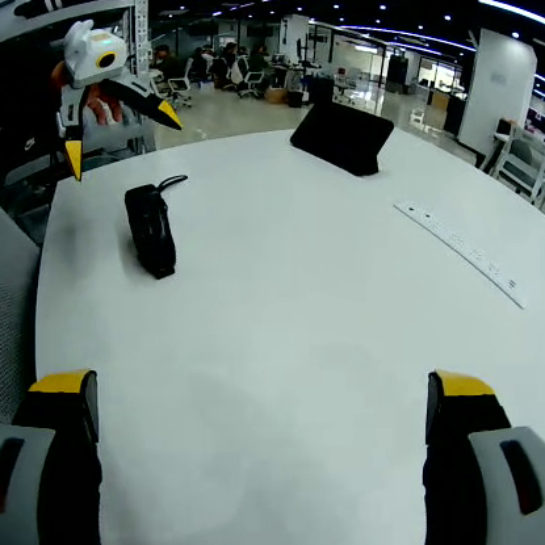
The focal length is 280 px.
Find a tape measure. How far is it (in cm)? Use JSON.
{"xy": [149, 229], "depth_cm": 28.8}
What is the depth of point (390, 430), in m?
0.18
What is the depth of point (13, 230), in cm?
29.3
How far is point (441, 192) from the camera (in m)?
0.53
